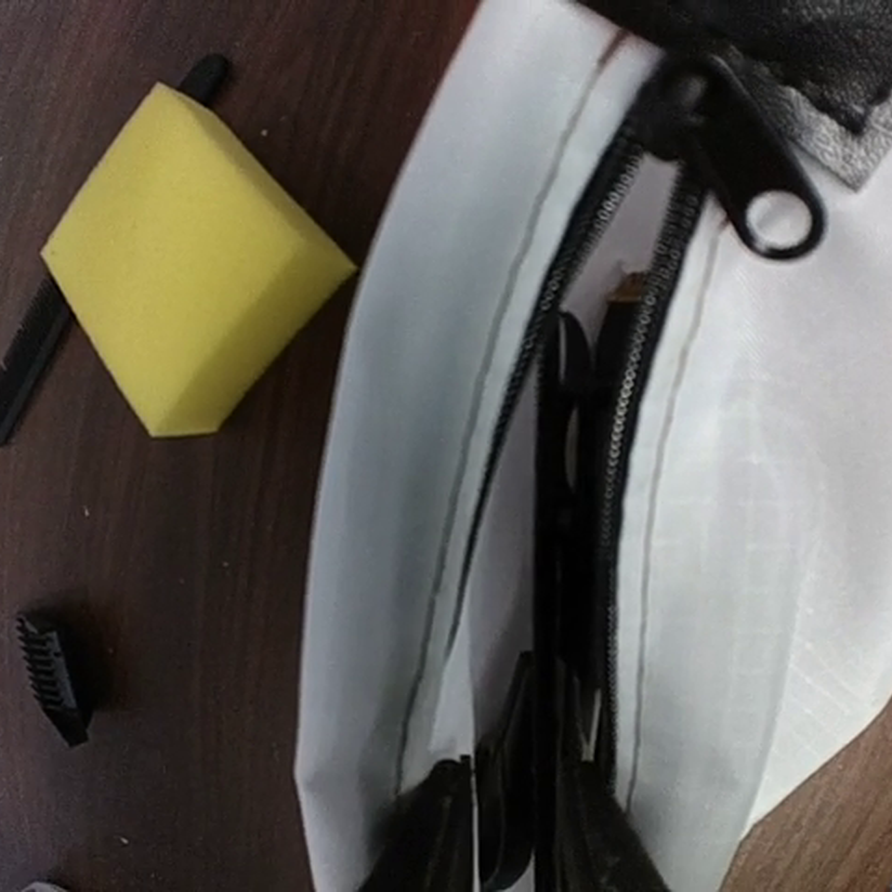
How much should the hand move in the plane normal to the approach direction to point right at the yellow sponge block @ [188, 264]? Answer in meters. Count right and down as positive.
(-0.087, -0.075)
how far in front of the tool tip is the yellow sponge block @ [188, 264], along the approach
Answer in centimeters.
8.9
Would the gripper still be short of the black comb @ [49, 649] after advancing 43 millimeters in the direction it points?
yep
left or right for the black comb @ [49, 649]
left
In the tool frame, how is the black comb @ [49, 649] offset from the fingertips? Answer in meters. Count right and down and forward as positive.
(-0.193, 0.067, 0.089)
